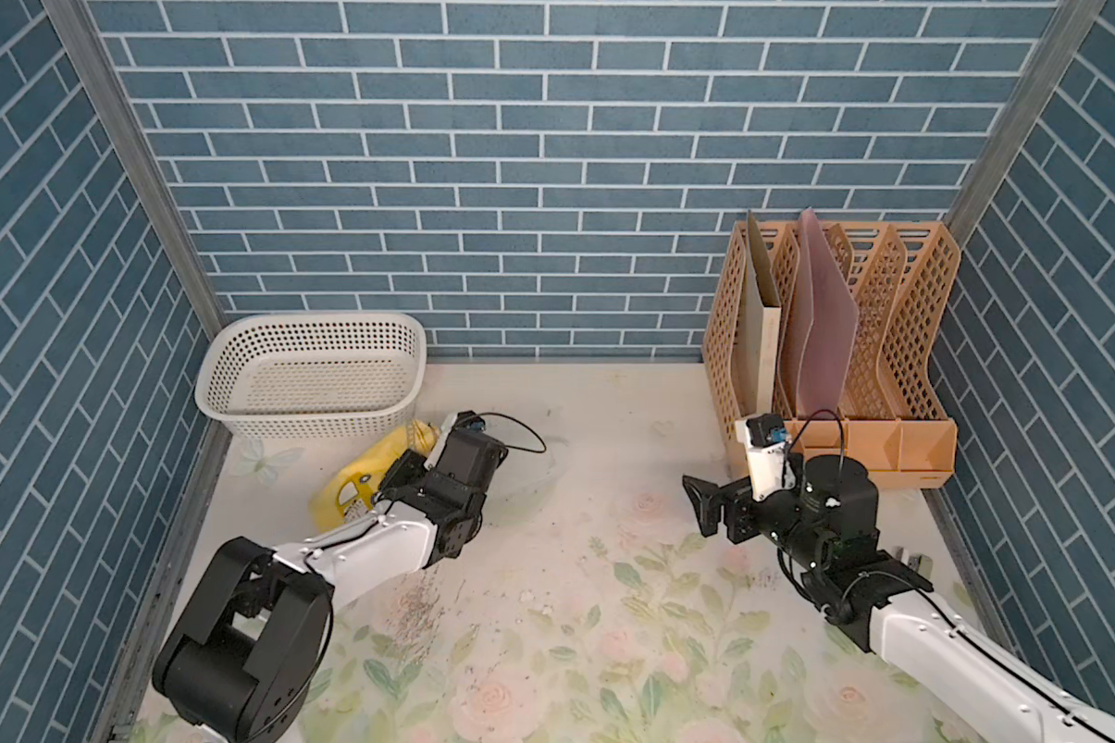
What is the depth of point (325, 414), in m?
1.048
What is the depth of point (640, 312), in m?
1.189
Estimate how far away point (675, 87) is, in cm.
89.2
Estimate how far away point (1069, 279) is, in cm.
84.6
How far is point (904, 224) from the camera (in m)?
1.053
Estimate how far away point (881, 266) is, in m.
1.076
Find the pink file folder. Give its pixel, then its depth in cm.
(821, 314), 93.7 cm
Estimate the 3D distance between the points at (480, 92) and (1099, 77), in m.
0.745
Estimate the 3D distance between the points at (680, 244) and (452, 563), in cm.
60.9
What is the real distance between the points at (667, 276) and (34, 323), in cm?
87.6
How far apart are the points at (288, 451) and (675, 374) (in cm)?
67.2
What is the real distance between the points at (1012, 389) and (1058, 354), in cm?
9.3
